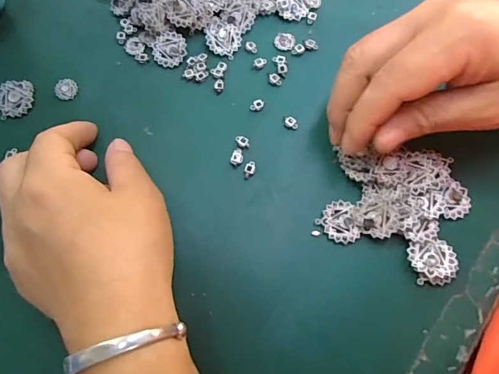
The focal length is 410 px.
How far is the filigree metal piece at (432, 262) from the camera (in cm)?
22.2
